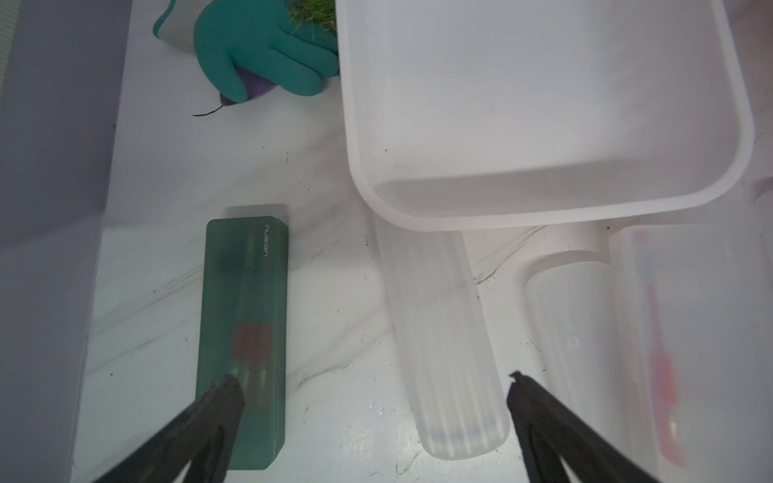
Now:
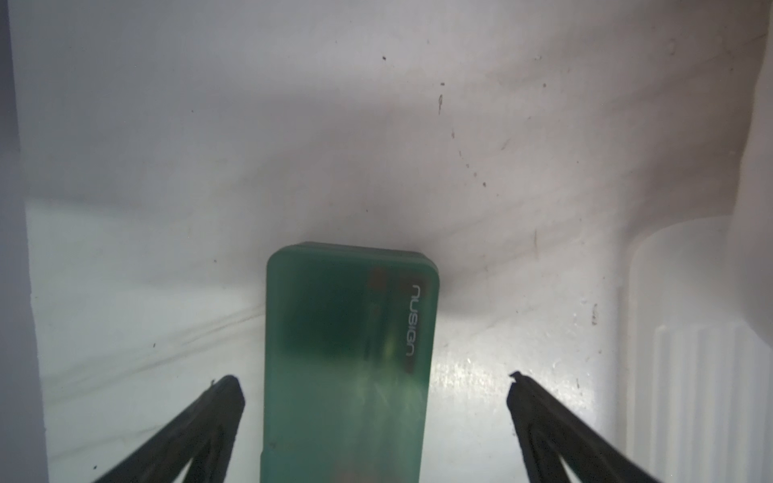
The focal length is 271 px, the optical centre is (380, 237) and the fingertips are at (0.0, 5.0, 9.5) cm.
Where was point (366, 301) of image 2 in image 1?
[247, 236]
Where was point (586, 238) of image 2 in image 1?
[355, 205]
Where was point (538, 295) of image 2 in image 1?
[339, 235]
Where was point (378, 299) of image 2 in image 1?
[253, 235]
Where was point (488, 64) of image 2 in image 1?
[305, 143]
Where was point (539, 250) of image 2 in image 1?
[336, 214]
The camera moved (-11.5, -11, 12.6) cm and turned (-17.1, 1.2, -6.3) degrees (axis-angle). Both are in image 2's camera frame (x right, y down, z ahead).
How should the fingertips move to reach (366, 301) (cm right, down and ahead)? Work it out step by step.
Same point in image 1: (247, 236)
Lens distortion: small
Without the rotation = (247, 236) rotated by (17.1, -1.2, 6.3) degrees = (238, 136)
Disparity in y = 136 − 301 = -165 px
Pixels from centre = 136 − 237 = -101 px
Depth = (focal length × move down − pixels from centre × move ahead) ÷ disparity = (271 × (-11) − (-101) × 12.6) ÷ (-165) = (-2981 − (-1272.6)) ÷ (-165) = -1708.4 ÷ (-165) = 10.4 cm
Right of the camera ≈ -0.5 cm
Down from the camera ≈ 2.3 cm
From the fingertips = (right, down, depth) − fingertips = (-0.5, 2.3, 10.4) − (0.0, 5.0, 9.5) = (-0.5, -2.7, 0.9) cm
Between the fingers? no
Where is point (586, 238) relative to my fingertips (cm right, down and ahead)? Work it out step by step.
Same point in image 1: (355, 205)
Lens distortion: small
Without the rotation = (355, 205) rotated by (17.1, -1.2, 6.3) degrees = (356, 114)
Disparity in x = 356 − 586 = -230 px
Pixels from centre = 356 − 380 = -24 px
Depth = (focal length × move right − pixels from centre × move ahead) ÷ disparity = (271 × (-11.5) − (-24) × 12.6) ÷ (-230) = (-3116.5 − (-302.4)) ÷ (-230) = -2814.1 ÷ (-230) = 12.2 cm
Right of the camera = (x − centre x) × depth ÷ focal length = (586 − 380) × 12.2 ÷ 271 = 9.3 cm
Down from the camera = (y − centre y) × depth ÷ focal length = (238 − 237) × 12.2 ÷ 271 = 0.0 cm
From the fingertips = (right, down, depth) − fingertips = (9.3, 0.0, 12.2) − (0.0, 5.0, 9.5) = (9.3, -5.0, 2.7) cm
Between the fingers? no
